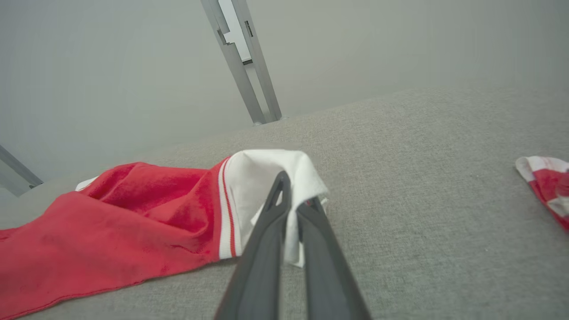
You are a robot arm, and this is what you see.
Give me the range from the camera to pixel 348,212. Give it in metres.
0.172 metres
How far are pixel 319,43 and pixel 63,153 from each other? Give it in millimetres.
934 millimetres
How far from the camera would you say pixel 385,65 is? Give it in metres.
0.557 metres
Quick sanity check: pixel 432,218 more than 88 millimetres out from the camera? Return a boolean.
true
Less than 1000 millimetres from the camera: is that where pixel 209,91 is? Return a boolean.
true
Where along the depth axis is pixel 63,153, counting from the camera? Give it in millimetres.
745 millimetres
